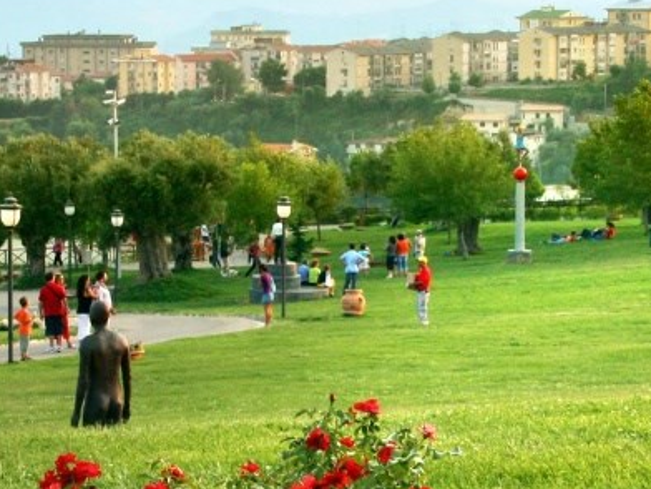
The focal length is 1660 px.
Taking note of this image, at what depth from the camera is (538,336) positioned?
2806 cm

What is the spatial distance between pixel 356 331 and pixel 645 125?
28.7 metres

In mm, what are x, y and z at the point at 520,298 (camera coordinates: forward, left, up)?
(38769, -4559, -1258)

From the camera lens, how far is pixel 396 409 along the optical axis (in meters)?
16.5

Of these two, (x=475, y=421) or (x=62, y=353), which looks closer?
(x=475, y=421)

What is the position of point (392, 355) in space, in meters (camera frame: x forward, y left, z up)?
(26.01, -1.05, -1.73)

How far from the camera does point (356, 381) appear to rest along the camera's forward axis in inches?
872

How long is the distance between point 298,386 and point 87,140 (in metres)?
45.6

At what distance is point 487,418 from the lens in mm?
13444

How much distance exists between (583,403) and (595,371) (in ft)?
25.3

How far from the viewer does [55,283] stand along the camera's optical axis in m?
29.7

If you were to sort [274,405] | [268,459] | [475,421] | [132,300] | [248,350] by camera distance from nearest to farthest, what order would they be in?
[268,459] → [475,421] → [274,405] → [248,350] → [132,300]

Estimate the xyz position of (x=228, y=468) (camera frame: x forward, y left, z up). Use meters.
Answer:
(10.77, 0.63, -1.44)

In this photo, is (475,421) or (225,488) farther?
(475,421)

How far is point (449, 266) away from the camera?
2243 inches

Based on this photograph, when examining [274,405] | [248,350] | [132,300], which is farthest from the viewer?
[132,300]

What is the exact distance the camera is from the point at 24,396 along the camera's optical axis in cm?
2178

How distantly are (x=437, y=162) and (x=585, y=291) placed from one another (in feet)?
85.9

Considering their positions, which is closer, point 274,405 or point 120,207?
point 274,405

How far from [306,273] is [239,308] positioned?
639 centimetres

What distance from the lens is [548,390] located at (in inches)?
779

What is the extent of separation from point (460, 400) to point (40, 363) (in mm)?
11077

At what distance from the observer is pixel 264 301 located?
132ft
